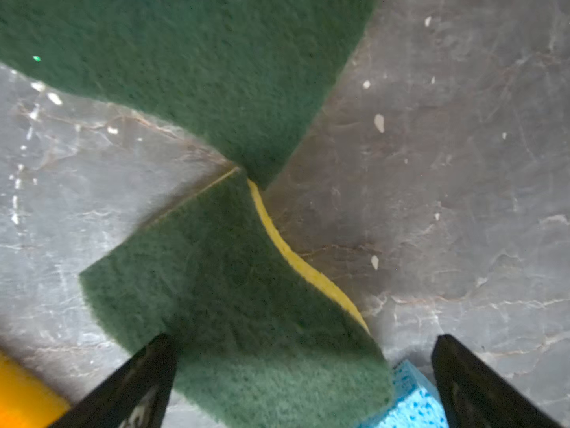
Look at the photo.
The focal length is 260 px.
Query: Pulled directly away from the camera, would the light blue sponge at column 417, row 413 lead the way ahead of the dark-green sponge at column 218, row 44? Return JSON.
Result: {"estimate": "yes"}
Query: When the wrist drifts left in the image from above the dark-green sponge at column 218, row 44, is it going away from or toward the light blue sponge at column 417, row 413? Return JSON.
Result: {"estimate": "away from"}
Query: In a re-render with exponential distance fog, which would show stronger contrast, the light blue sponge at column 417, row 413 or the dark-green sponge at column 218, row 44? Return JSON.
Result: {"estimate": "the dark-green sponge"}
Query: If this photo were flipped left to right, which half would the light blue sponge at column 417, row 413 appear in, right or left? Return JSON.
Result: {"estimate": "left"}
